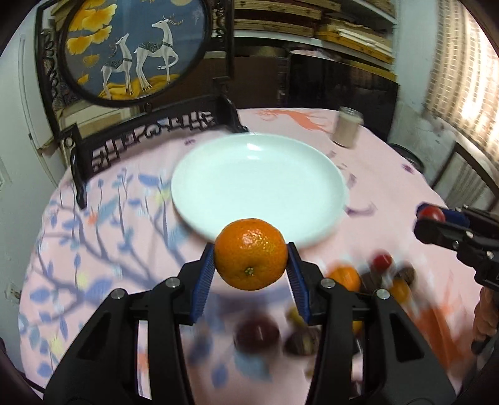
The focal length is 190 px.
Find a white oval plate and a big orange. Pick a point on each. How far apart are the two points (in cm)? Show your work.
White oval plate: at (274, 179), depth ≈ 31.1 cm
Big orange: at (250, 248), depth ≈ 10.0 cm
Gap in the image plane ≈ 7.0 cm
Depth gap = 31.1 - 10.0 = 21.1 cm
Distance = √(gap in the image plane² + depth gap²) = √(7.0² + 21.1²) = 22.2 cm
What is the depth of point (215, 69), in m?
0.890
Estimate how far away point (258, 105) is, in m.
1.070
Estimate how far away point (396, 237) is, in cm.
23.3
